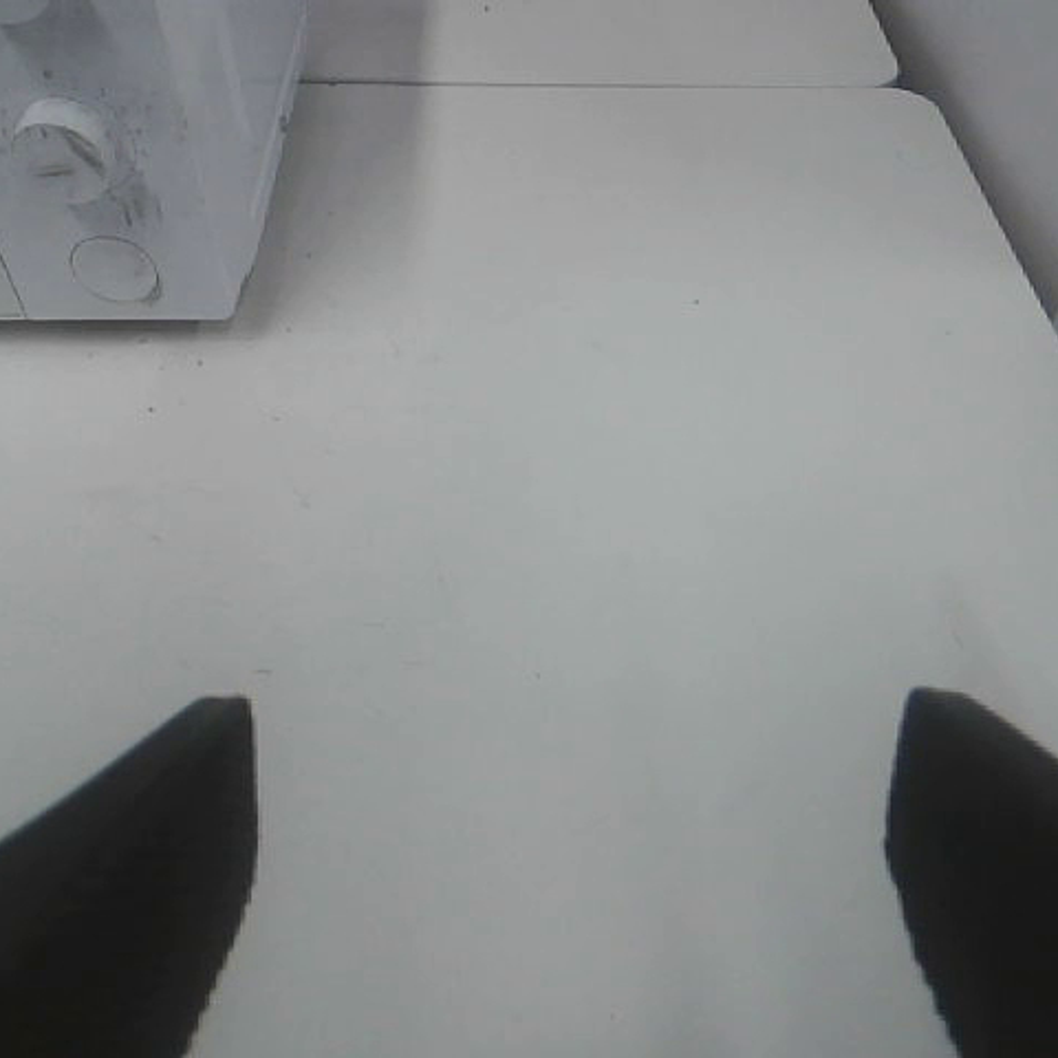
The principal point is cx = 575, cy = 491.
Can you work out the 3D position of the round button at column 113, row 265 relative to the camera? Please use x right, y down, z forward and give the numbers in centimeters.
[-20.2, -9.6, 48.5]
